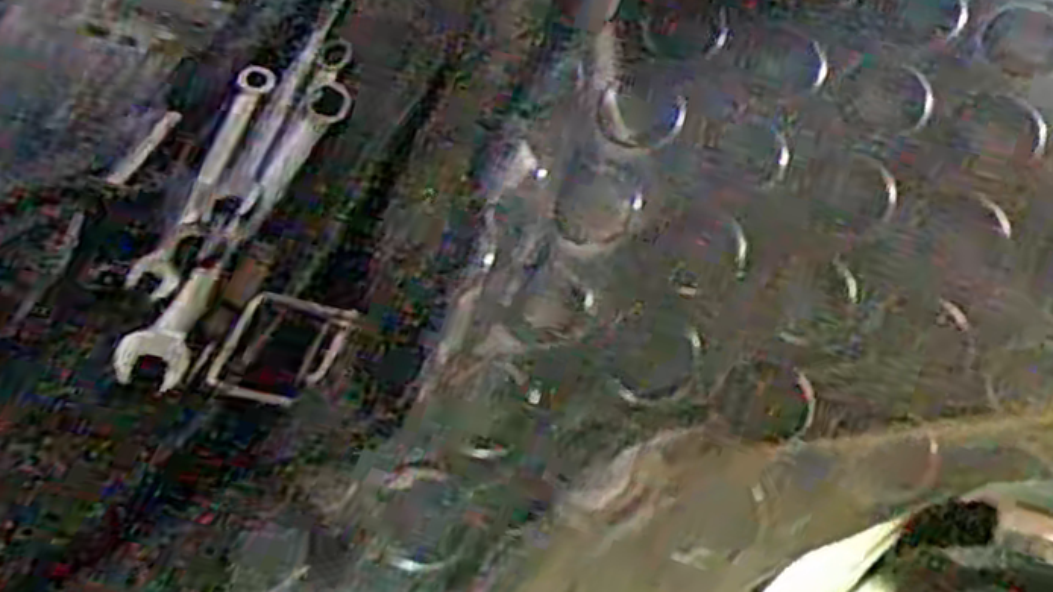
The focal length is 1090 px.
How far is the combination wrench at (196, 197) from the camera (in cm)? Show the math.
Opposite edges: (274, 73), (150, 297)
Actual size parallel to the image plane ≈ 12.0 cm
Apparent size = sqrt((274 - 150)^2 + (297 - 73)^2) = 256 px
Distance from the camera = focal length * actual size / apparent size = 1090 * 12.0 / 256 = 51.1 cm
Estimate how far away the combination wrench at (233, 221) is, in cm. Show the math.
Opposite edges: (304, 91), (127, 383)
Actual size parallel to the image plane ≈ 15.6 cm
Apparent size = sqrt((304 - 127)^2 + (383 - 91)^2) = 341 px
Distance from the camera = focal length * actual size / apparent size = 1090 * 15.6 / 341 = 49.9 cm
